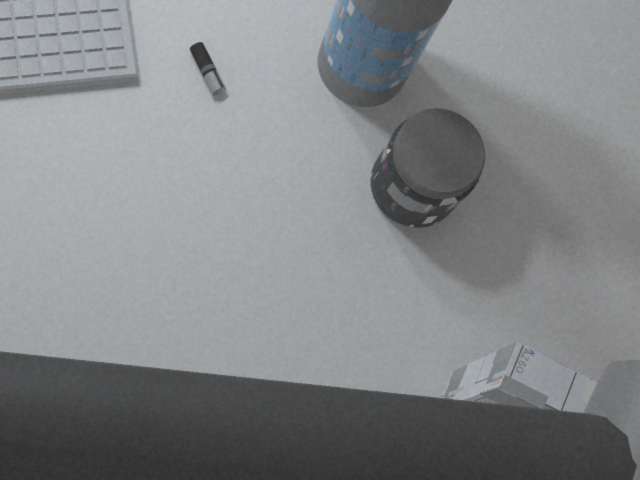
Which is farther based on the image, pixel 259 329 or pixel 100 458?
pixel 259 329

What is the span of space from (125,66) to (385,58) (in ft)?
0.784

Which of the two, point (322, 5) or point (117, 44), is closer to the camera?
point (117, 44)

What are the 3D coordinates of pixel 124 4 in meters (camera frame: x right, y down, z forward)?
(-0.180, -0.217, 0.916)

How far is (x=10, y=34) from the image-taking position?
0.888 m

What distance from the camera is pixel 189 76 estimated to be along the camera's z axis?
92.3cm

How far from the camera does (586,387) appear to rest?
724mm

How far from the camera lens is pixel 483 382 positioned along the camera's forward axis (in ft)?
2.497

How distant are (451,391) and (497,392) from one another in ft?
0.408

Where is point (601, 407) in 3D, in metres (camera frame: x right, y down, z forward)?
(0.125, 0.074, 0.440)

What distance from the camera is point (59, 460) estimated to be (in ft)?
1.163

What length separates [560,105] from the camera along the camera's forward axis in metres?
0.976

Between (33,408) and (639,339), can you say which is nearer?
(33,408)

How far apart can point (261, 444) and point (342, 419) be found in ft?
0.113

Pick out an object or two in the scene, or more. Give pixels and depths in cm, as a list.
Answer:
- battery [207, 68]: 91.2 cm

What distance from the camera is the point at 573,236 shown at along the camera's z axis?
0.942 metres

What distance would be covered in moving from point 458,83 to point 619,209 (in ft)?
0.646

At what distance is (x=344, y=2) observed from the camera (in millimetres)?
815
